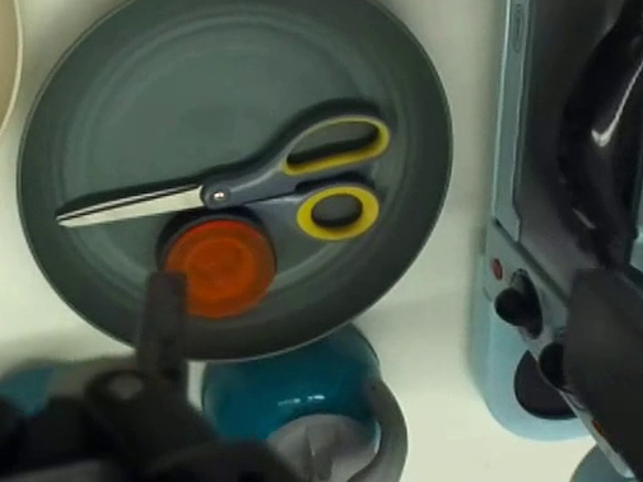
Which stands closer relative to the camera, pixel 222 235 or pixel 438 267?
pixel 222 235

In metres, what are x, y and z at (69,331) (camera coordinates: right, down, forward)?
(-0.165, 0.059, 0.600)

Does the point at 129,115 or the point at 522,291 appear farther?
the point at 522,291

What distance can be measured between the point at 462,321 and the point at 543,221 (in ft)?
0.499

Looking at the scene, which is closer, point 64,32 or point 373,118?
point 64,32

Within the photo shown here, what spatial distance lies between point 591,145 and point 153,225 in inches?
10.26

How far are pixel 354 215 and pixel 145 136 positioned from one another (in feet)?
0.472

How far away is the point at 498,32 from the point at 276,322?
0.226 meters

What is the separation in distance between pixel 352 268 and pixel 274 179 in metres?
0.092

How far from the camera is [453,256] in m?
0.649

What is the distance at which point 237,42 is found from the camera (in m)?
0.521

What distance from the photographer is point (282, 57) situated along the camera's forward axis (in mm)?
531

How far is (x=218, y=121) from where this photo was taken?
54.2 centimetres

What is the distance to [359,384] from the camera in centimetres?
60.2

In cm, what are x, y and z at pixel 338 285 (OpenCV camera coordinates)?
(0.9, 2.9, 61.7)

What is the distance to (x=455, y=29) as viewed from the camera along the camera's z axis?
55.8 centimetres

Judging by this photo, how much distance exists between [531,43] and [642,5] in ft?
0.441

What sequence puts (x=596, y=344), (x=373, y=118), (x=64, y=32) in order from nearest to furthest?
(x=596, y=344), (x=64, y=32), (x=373, y=118)

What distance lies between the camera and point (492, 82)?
0.585 metres

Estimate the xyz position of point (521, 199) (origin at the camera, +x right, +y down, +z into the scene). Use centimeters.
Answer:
(11.4, -2.5, 56.2)

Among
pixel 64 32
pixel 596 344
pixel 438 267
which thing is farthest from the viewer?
pixel 438 267

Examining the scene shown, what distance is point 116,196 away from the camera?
548mm

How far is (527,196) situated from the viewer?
0.557 m
